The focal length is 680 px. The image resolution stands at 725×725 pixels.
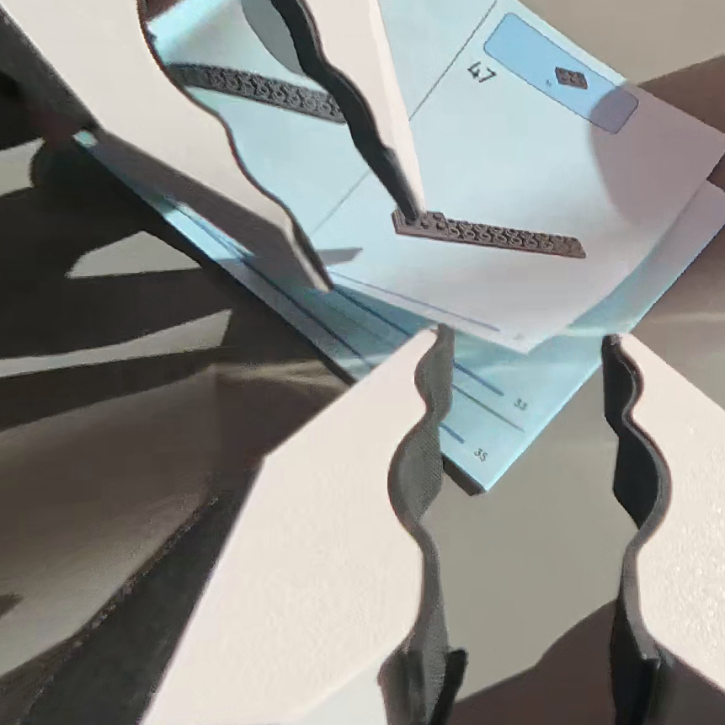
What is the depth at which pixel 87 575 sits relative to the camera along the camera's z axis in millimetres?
202

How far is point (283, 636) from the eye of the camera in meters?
0.074

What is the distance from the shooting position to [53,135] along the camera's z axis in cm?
27.4

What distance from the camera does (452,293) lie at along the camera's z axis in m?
0.211

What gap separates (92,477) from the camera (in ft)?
0.703

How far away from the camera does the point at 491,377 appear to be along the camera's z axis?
19.7 centimetres

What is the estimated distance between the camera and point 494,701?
0.161 metres

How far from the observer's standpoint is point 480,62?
24.8 cm

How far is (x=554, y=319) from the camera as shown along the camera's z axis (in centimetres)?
20.0

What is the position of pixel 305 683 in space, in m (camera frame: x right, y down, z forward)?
(-0.004, 0.032, 0.069)
